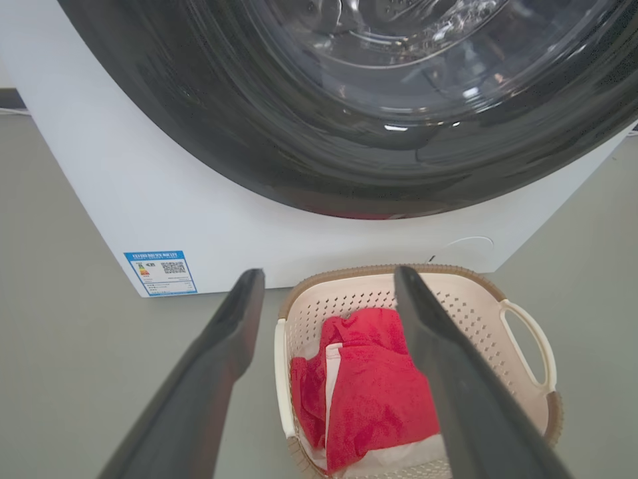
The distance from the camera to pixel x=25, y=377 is 0.41 m.
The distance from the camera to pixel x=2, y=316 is 0.46 m.
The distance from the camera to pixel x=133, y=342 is 0.45 m.
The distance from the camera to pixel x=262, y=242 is 0.43 m.
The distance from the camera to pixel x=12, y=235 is 0.55 m.
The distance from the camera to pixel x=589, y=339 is 0.58 m.
